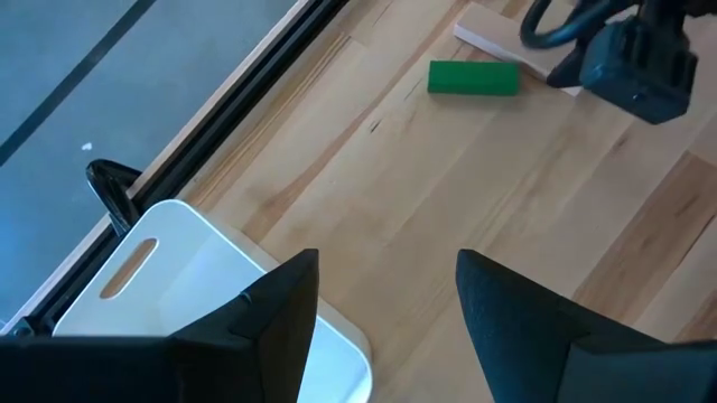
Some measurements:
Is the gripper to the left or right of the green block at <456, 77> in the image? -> left
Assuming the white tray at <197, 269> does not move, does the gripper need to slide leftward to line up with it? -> Yep.
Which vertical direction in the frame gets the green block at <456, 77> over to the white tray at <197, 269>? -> down
